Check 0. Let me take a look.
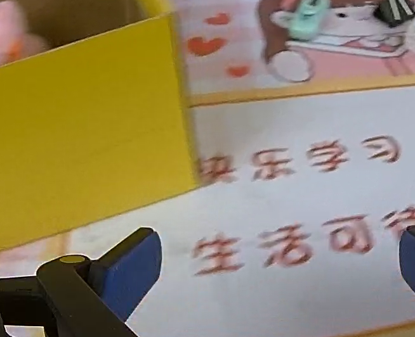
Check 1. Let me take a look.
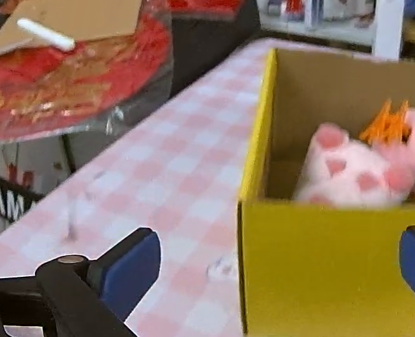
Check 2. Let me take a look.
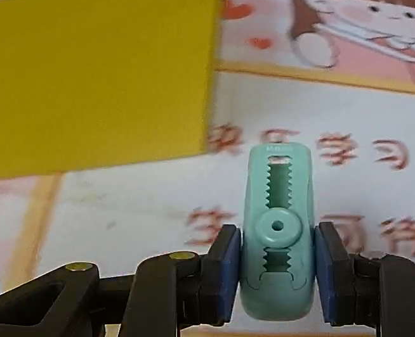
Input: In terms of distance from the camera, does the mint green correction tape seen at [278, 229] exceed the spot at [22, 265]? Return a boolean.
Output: false
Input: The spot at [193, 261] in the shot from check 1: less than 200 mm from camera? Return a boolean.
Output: false
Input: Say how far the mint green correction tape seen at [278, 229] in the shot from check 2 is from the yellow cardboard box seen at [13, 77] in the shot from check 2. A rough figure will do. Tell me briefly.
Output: Best guess: 142 mm.
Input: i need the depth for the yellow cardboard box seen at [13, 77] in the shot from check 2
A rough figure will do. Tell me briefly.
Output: 204 mm or so.
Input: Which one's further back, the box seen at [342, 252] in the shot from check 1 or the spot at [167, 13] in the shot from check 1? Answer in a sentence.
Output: It would be the spot at [167, 13] in the shot from check 1.
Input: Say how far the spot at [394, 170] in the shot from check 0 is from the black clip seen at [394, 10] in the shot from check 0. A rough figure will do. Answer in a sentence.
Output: It's about 196 mm.
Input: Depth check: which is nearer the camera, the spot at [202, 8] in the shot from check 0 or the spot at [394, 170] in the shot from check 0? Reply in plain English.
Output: Should be the spot at [394, 170] in the shot from check 0.
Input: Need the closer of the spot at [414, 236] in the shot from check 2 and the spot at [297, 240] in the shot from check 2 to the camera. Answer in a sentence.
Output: The nearer one is the spot at [297, 240] in the shot from check 2.
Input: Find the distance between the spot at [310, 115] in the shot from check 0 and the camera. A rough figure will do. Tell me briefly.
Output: Approximately 325 mm.
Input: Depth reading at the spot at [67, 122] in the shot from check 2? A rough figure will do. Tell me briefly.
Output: About 234 mm.
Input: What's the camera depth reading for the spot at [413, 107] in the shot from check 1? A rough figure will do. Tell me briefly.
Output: Approximately 394 mm.
